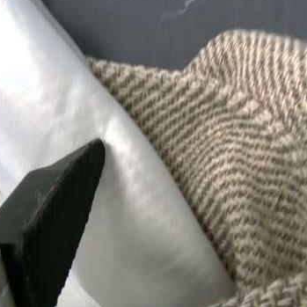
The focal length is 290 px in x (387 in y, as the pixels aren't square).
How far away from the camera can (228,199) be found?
0.135m

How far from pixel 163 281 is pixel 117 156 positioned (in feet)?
0.154

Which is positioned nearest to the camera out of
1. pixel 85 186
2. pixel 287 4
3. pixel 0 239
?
pixel 0 239

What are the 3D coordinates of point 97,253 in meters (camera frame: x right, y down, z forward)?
(-0.024, 0.034, 0.133)

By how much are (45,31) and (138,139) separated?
0.058 meters

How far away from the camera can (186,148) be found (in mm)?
150

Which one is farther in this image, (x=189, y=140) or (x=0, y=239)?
(x=189, y=140)

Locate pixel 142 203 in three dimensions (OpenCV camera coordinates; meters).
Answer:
(-0.005, 0.017, 0.129)

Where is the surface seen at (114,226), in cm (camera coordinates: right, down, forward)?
(-1.7, 2.4, 13.1)

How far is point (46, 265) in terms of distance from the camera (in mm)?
89

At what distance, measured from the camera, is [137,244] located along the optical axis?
13.0 centimetres

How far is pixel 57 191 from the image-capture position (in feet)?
0.311

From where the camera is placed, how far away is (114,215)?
0.429 feet

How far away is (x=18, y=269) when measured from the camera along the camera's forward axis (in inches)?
3.11

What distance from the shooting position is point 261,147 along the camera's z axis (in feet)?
0.417

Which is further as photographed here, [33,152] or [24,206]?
[33,152]

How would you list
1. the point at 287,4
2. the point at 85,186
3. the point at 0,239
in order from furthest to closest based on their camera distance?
the point at 287,4 > the point at 85,186 > the point at 0,239

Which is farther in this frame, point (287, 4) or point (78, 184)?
point (287, 4)

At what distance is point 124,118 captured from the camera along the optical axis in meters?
0.135

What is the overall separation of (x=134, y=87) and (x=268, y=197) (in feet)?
0.262

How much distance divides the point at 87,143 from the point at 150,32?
0.342 ft

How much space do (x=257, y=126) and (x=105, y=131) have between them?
7.0cm
